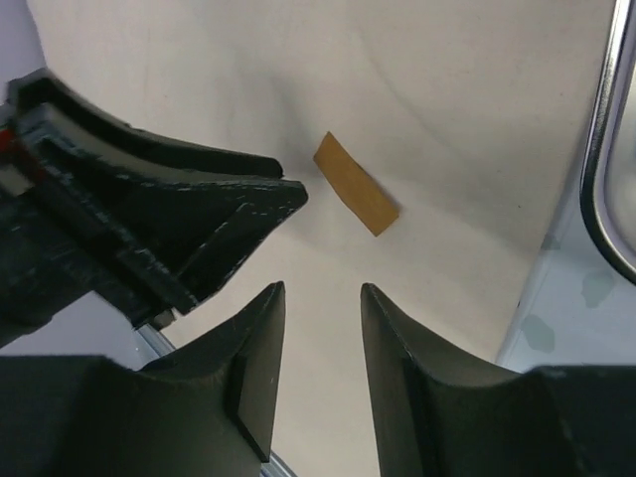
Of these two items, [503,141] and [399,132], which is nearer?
[503,141]

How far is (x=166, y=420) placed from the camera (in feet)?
0.15

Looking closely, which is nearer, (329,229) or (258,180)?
(258,180)

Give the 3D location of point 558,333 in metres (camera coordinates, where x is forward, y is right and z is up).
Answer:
(0.165, 0.099, -0.038)

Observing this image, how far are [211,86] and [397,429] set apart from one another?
25.7 cm

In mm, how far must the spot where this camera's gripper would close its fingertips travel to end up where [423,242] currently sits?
67

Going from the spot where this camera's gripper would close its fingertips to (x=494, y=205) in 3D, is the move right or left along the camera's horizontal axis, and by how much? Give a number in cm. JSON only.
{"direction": "right", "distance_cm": 7.0}

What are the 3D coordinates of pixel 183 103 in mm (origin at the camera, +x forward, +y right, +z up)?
(300, -110, 109)

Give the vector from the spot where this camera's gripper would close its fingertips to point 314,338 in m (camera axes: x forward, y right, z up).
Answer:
(0.146, -0.007, -0.053)

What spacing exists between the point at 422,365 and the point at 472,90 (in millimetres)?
118

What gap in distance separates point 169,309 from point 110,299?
0.03m

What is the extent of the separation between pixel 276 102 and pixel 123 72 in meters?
0.21

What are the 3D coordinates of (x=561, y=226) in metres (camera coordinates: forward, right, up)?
(0.146, 0.089, 0.007)

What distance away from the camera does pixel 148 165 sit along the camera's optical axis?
15.4 centimetres

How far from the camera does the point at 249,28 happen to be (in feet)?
0.72

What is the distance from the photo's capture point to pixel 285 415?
0.39 metres

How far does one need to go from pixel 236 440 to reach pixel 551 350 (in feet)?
0.50

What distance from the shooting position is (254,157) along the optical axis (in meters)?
0.21

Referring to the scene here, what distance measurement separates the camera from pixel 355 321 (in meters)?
0.25

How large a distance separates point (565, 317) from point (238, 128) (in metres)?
0.22

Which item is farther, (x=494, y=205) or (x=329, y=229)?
(x=329, y=229)

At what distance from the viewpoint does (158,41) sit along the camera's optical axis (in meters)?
0.29

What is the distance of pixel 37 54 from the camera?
49.9cm

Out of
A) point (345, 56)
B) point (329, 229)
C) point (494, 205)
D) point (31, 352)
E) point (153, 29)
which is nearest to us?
point (494, 205)

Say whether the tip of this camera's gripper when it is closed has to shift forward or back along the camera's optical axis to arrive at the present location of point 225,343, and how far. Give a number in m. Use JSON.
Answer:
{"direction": "back", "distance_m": 0.062}

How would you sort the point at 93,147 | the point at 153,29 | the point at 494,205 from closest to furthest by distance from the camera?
the point at 93,147, the point at 494,205, the point at 153,29

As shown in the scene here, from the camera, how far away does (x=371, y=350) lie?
0.11m
